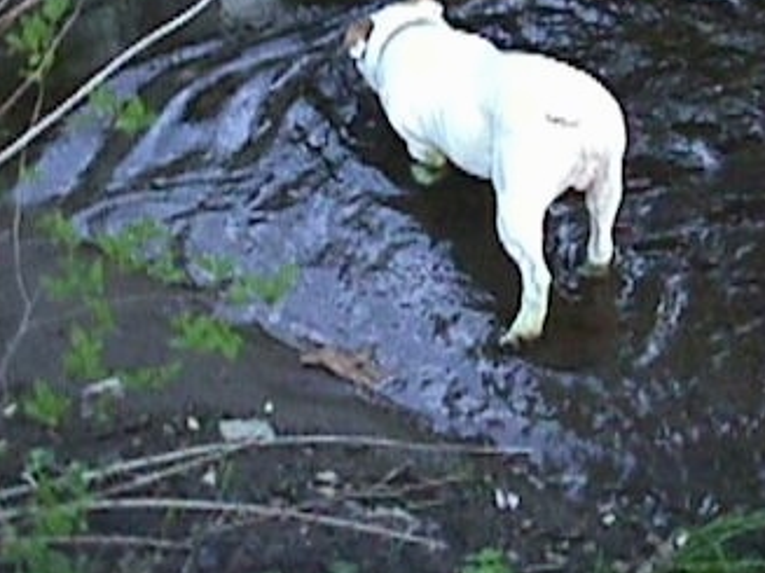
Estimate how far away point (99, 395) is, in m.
5.211
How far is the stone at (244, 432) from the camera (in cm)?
516.8
